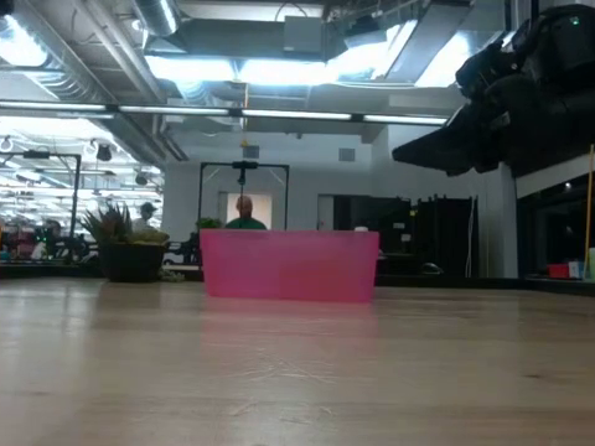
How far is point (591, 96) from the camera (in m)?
0.373
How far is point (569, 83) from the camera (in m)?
0.408
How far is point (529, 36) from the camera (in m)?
0.407
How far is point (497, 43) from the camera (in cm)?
37.3
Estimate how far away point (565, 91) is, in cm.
38.5
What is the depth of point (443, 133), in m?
0.393
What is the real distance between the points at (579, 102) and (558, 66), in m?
0.042
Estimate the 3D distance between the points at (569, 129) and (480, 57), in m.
0.106
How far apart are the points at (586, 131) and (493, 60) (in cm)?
11.2
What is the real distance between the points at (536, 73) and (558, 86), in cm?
2.6
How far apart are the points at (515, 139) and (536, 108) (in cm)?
2.8
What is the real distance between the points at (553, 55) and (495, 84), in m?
0.119
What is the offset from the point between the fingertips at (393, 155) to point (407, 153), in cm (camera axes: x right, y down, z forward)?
1.1, -0.1, -1.0
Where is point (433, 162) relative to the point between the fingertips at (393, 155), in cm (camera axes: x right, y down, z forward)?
3.4, 1.0, -1.8
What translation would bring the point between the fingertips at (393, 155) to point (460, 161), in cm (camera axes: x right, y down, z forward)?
5.6, 1.1, -2.9
